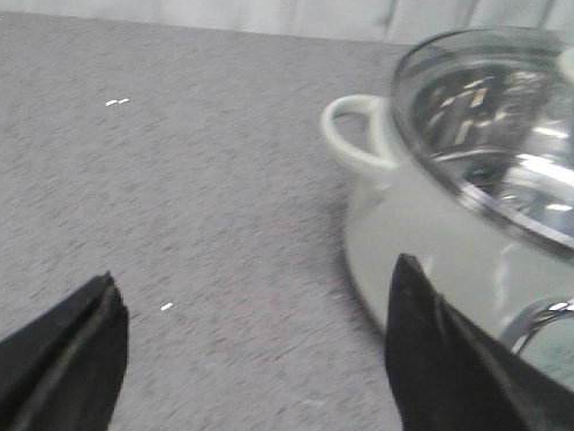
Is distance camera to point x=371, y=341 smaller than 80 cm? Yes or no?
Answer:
yes
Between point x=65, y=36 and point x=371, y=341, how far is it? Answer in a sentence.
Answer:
Point x=371, y=341 and point x=65, y=36 are 48.4 cm apart.
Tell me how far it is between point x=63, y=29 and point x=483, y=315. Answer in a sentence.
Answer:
The direct distance between point x=63, y=29 and point x=483, y=315 works out to 55.9 cm.
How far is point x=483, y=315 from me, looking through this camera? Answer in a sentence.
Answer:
The distance from the camera to point x=483, y=315 comes out to 27.8 cm.
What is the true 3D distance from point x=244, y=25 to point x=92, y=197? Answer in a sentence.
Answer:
The Euclidean distance from point x=244, y=25 to point x=92, y=197 measures 34.1 cm.
